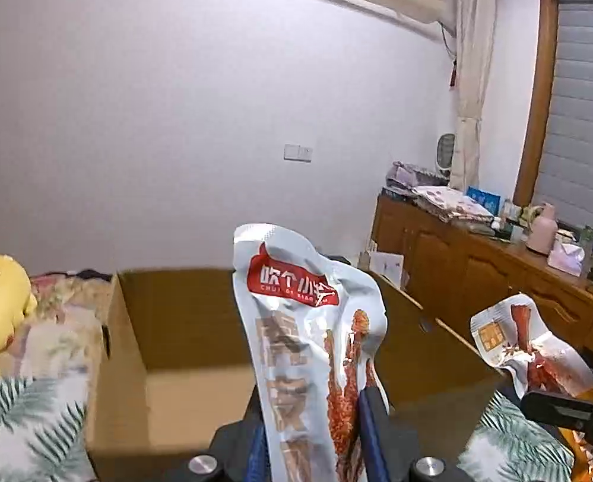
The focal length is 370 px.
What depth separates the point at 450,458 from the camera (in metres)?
0.273

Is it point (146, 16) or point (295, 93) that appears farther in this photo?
point (295, 93)

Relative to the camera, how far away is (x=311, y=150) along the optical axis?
2.083 metres

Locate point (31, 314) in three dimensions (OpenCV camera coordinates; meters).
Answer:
(-0.770, 0.171, 0.832)

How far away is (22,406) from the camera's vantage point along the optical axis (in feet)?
0.900

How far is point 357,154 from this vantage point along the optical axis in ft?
7.183

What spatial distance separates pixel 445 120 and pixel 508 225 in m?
1.003

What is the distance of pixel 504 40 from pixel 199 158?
76.21 inches

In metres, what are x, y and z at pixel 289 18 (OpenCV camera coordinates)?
(-0.060, -1.254, 1.768)

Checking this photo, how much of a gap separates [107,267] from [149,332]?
1727mm

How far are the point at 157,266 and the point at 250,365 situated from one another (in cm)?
170.0

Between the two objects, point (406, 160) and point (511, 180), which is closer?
point (511, 180)

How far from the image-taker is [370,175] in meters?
2.273

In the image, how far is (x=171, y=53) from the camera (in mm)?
1623

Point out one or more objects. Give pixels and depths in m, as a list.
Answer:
- white chicken-feet snack pack (305, 382): 0.102 m
- open cardboard box (181, 358): 0.388 m
- wooden sideboard (530, 276): 1.269 m

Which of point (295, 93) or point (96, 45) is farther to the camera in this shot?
point (295, 93)

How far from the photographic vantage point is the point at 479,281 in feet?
5.020

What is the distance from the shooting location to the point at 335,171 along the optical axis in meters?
2.181
